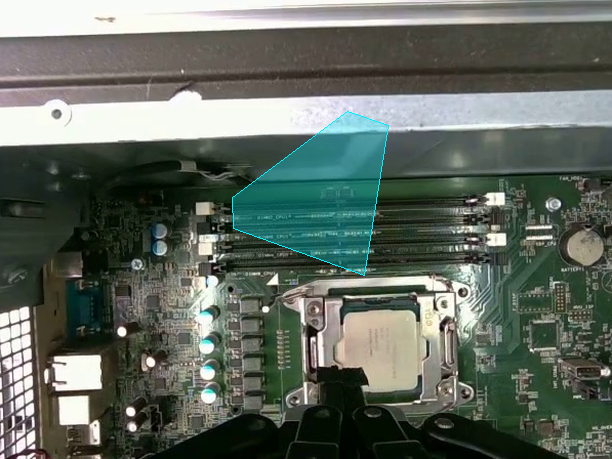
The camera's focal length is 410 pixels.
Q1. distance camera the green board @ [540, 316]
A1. 220 mm

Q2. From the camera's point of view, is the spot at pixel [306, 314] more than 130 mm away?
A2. yes

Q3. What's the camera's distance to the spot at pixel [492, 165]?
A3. 180 mm

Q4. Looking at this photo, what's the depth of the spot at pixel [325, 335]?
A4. 213 mm

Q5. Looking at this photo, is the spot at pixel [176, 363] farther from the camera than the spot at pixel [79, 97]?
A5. yes

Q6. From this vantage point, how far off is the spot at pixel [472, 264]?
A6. 219 mm

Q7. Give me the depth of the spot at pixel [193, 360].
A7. 221 mm

